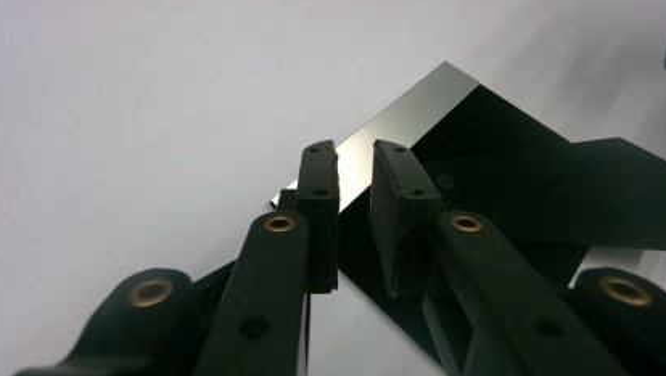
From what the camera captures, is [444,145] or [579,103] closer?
[444,145]

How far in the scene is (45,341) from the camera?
0.441 ft

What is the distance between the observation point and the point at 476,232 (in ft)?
0.24

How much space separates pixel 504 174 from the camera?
0.18 metres

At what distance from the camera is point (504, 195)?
0.18 m

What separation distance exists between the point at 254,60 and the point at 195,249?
0.429 ft

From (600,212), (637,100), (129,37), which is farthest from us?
(637,100)

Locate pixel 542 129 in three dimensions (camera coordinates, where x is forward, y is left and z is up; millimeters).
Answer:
(221, -133, 37)

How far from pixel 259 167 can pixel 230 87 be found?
6.2 cm

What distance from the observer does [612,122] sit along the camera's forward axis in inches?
9.15

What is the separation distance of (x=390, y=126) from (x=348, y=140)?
0.094ft

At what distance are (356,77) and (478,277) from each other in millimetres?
189

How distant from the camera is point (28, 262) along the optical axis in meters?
0.15

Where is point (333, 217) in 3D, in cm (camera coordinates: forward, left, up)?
(8.4, 0.0, -0.7)

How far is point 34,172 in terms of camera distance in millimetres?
170

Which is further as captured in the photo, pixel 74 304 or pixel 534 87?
pixel 534 87

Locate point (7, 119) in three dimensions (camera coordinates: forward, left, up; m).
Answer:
(0.184, 0.174, 0.036)

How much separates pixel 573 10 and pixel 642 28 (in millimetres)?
60

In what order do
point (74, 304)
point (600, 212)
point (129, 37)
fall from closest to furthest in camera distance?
point (74, 304) → point (600, 212) → point (129, 37)

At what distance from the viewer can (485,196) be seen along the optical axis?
17.7 cm

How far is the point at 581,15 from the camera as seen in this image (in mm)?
294

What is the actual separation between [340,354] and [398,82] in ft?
0.55

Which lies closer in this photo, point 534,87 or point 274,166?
point 274,166
